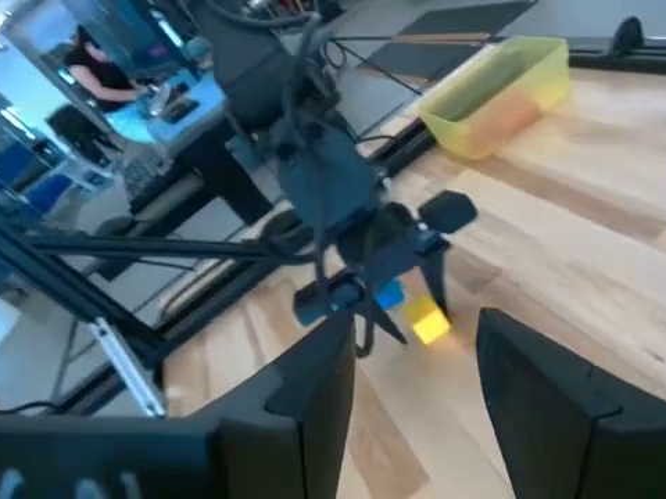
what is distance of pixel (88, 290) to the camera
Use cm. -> approx. 60.0 cm
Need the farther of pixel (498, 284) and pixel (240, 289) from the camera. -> pixel (240, 289)
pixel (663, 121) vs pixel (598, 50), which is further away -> pixel (598, 50)
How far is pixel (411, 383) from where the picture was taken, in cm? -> approx. 40.9 cm
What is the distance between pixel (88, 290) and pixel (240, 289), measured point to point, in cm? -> approx. 19.6 cm
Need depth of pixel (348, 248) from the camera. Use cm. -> approx. 38.2 cm
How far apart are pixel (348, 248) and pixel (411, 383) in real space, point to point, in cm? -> approx. 14.0 cm
